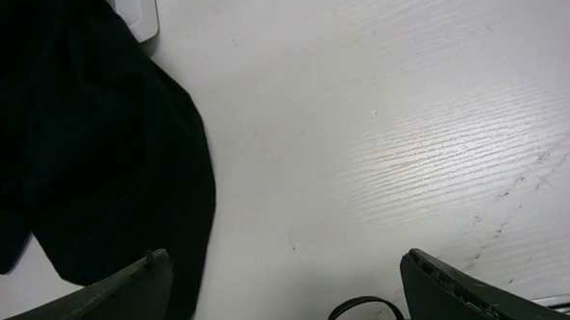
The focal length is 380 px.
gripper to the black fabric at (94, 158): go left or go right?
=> left
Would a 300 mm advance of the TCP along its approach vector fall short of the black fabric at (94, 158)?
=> nope
